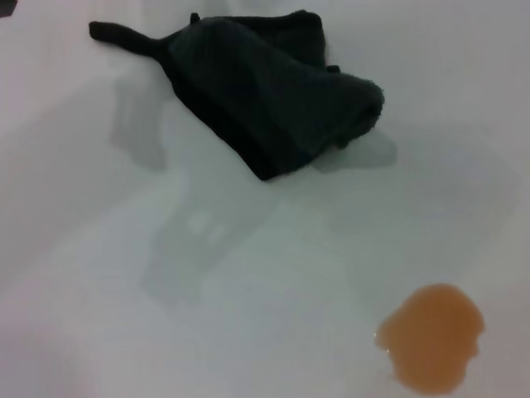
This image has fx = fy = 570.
How wide is the blot near column 428, row 339 where the fingers would close on it? Use m. Tell me briefly.
Around 0.048 m across.
